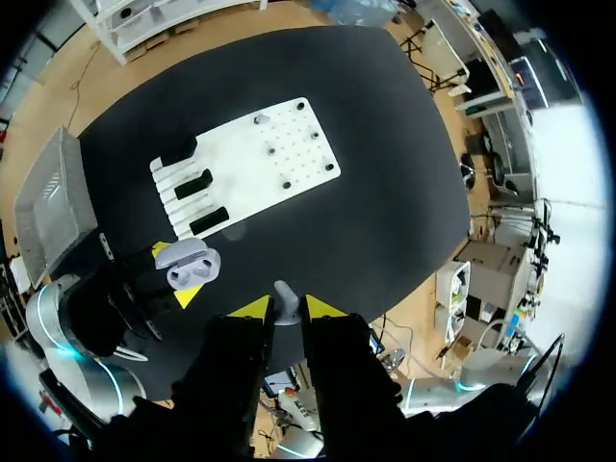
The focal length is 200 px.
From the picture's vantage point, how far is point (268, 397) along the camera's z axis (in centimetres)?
80.9

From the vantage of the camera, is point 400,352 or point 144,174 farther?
point 400,352

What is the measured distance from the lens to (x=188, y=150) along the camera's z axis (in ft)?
0.856

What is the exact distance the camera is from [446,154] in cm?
40.7

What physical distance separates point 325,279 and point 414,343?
66.86 inches

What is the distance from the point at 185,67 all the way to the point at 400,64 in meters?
0.512

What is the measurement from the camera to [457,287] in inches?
46.30

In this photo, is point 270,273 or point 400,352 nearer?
point 270,273

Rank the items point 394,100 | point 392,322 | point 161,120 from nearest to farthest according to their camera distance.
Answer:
point 161,120 → point 394,100 → point 392,322

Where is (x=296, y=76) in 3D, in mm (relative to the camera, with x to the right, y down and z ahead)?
(2, -279, 309)

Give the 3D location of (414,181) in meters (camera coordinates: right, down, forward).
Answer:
(0.260, -0.095, 0.386)

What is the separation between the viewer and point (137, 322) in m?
0.147

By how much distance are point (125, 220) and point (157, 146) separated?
144 millimetres

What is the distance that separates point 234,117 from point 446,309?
6.044 feet

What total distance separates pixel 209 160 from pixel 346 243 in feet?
0.909

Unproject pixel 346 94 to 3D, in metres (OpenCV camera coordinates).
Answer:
(0.099, -0.256, 0.333)

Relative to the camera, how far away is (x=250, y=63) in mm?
288

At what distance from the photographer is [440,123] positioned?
39.7 centimetres

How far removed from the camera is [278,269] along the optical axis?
34.1cm

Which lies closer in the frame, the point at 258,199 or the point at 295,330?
the point at 258,199

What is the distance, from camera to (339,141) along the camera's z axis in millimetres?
340

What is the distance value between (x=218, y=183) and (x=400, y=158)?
1.177 ft

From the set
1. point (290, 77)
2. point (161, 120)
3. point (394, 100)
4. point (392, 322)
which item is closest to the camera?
point (161, 120)
